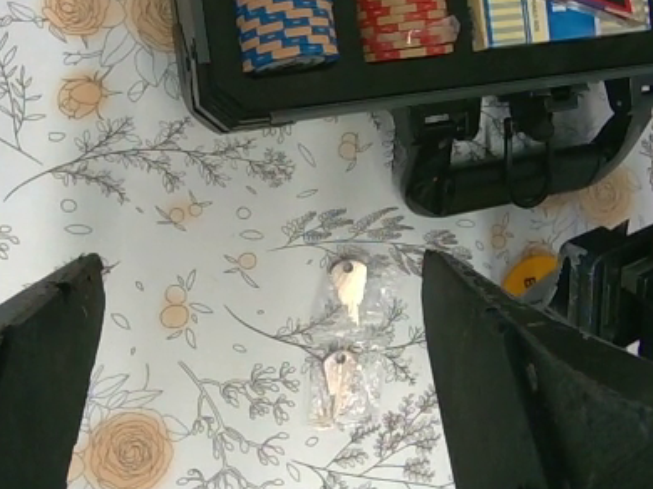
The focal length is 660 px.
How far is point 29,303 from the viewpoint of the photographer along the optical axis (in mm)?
109

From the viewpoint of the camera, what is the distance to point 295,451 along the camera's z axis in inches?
13.04

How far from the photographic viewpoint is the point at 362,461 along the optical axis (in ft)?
1.135

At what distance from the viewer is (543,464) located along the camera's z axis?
0.297ft

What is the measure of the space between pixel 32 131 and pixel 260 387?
0.519 feet

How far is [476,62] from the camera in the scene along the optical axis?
28.4cm

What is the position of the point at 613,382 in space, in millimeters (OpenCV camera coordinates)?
(34, 16, 83)

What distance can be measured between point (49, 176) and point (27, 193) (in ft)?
0.038

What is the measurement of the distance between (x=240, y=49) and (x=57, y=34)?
86 millimetres

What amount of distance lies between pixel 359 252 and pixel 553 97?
0.116 metres

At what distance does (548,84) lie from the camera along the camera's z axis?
299 mm

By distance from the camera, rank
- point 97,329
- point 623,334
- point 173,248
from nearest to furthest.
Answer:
1. point 97,329
2. point 623,334
3. point 173,248

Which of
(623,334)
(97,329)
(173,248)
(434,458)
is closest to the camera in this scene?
(97,329)

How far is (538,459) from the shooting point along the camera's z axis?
9.2 cm

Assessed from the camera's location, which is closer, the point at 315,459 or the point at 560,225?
the point at 315,459

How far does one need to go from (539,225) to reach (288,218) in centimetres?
14.6

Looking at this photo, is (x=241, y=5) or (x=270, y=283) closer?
(x=241, y=5)

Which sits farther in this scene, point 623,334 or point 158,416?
point 158,416

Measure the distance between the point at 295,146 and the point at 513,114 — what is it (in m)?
0.107

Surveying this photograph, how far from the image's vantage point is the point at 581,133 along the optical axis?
375 mm

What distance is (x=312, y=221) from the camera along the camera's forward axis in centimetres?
32.1

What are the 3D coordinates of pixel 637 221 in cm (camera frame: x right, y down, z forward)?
(18.0, -1.4, 39.7)

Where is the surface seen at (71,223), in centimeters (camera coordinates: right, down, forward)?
(-11.2, -0.9, 27.9)
